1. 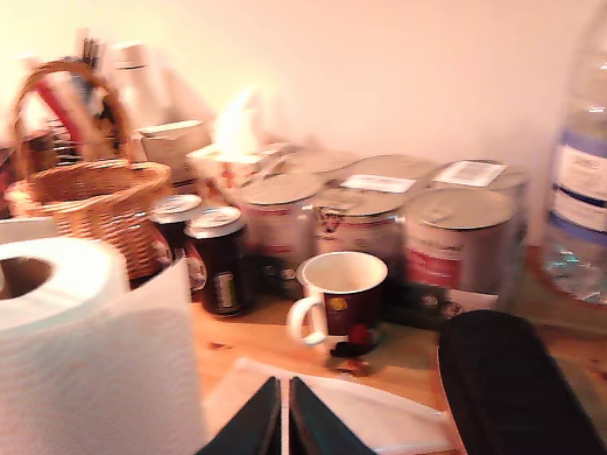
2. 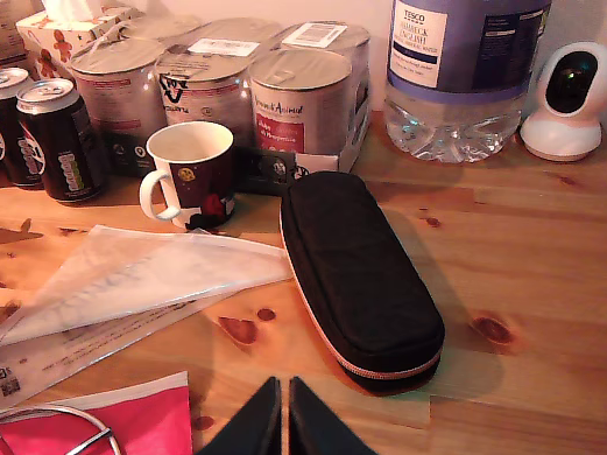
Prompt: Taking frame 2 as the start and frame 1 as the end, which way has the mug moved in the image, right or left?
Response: right

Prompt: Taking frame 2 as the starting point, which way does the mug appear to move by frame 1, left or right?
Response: right

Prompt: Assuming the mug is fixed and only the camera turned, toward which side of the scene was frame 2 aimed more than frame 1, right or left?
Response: right

